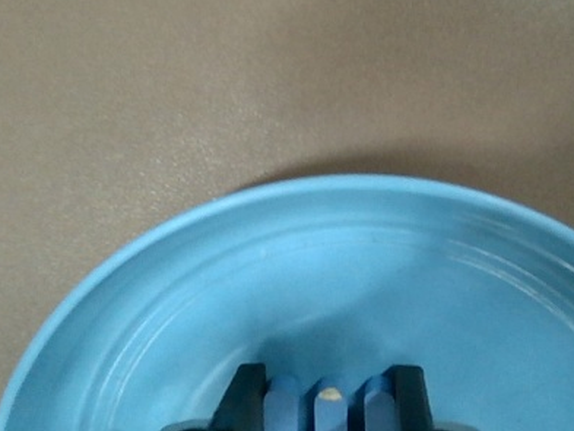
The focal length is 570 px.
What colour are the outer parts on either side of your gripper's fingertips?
The outer parts on either side are black.
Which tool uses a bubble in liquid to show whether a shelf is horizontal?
A spirit level
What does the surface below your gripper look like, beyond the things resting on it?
It is a plain, smooth brownish-tan surface with a slight sheen.
distance camera the blue plate seen at 549,300
Use cm.
13.9 centimetres
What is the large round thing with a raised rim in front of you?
It looks like a plate or shallow dish.
